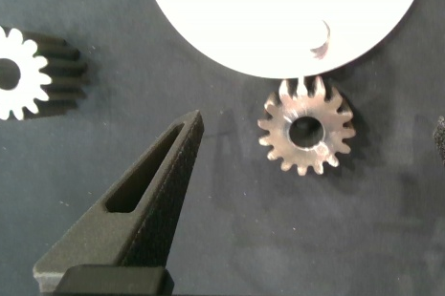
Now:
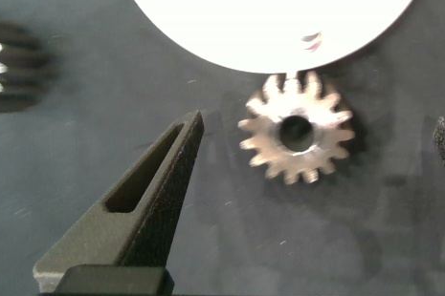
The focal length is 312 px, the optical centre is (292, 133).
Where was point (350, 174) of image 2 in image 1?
[354, 167]
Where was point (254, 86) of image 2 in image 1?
[268, 90]
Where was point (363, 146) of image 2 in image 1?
[365, 142]
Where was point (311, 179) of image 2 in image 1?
[319, 171]
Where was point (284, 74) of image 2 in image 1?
[296, 79]
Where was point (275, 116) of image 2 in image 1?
[288, 117]
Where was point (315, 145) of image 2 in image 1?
[322, 142]
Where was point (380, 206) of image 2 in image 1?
[381, 195]
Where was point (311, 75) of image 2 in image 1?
[319, 80]
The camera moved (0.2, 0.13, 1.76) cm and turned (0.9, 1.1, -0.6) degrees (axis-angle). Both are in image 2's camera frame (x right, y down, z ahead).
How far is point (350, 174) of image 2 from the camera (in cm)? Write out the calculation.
Match in image 1: (354, 167)
Lens distortion: small
With the camera's turn undone = (354, 167) rotated by (-0.9, -1.1, 0.6) degrees = (348, 172)
Disparity in x = 348 − 350 = -2 px, too small to triangulate
Estimated depth ≈ 14.5 cm
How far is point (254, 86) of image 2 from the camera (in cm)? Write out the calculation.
Match in image 1: (268, 90)
Lens distortion: small
With the camera's turn undone = (268, 90) rotated by (-0.9, -1.1, 0.6) degrees = (262, 95)
Disparity in y = 95 − 86 = 9 px, too small to triangulate
Estimated depth ≈ 13.9 cm
